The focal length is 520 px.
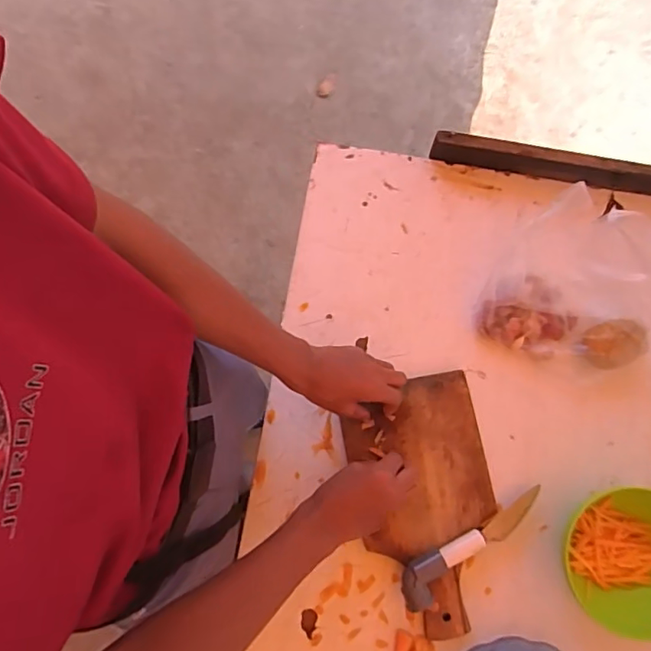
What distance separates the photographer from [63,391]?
291 millimetres

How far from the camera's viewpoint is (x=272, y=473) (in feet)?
2.099

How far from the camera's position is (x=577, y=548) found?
602mm

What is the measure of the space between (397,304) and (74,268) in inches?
17.92

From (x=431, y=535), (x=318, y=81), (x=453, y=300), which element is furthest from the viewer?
(x=318, y=81)

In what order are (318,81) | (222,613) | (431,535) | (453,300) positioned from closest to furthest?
(222,613) → (431,535) → (453,300) → (318,81)

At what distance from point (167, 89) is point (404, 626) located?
1.520 meters

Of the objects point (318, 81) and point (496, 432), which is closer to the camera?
point (496, 432)

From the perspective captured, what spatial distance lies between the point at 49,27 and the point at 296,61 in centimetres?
73.0

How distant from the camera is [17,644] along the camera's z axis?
0.265 m

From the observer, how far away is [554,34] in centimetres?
158.5

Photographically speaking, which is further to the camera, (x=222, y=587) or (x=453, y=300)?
(x=453, y=300)

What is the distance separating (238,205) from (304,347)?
102.5 cm

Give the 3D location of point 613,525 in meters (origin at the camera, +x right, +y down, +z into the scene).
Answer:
(0.334, 0.231, 0.601)

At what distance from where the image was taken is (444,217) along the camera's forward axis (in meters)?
0.693

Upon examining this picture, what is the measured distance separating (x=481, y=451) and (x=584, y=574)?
0.177 meters

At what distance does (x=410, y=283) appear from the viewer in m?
0.681

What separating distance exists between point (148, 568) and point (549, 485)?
47.2 centimetres

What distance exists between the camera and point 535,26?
1575 mm

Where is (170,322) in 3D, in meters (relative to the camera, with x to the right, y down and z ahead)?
(-0.111, -0.002, 0.374)

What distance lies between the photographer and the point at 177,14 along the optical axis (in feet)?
5.212

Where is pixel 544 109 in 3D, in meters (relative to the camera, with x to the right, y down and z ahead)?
(0.631, -0.623, 1.525)

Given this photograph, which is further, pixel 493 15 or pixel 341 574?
pixel 493 15
